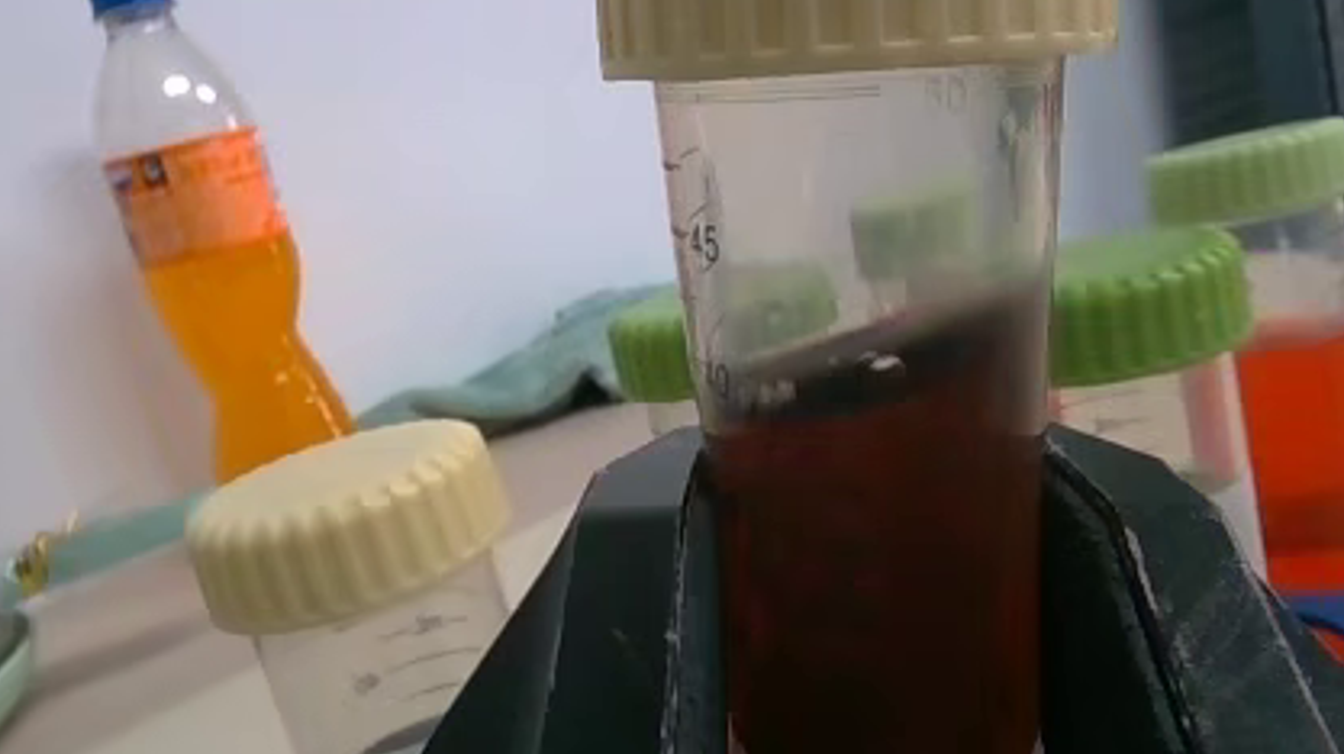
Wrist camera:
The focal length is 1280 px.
To shift a zoomed-in viewing window from the green cap at 1277,172 over to the cream cap at 333,530, would the window move left or right? left
To separate the cream cap at 333,530 from the green cap at 1277,172 by inserting the gripper between them, on which side of the green cap at 1277,172 does it enter in the image, left or right? left
